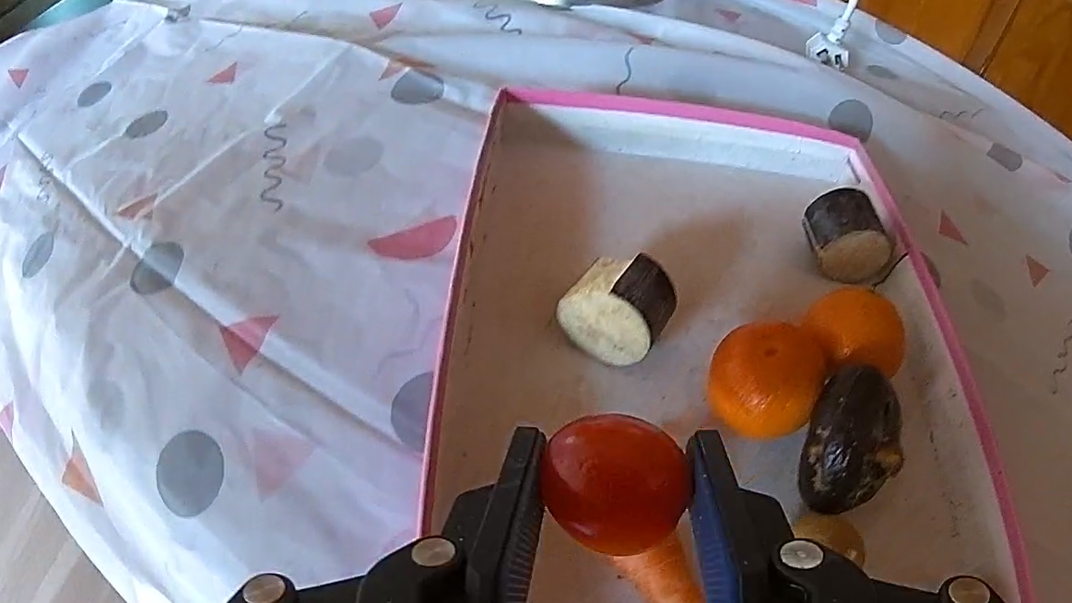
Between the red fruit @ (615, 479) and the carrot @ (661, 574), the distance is 58 mm.
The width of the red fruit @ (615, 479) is 28 mm.
